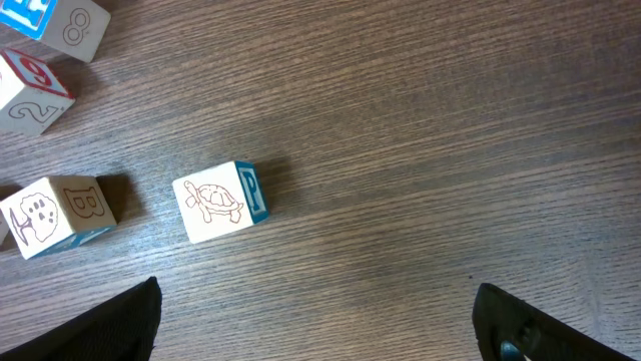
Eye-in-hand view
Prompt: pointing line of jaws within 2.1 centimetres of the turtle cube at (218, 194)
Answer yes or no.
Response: no

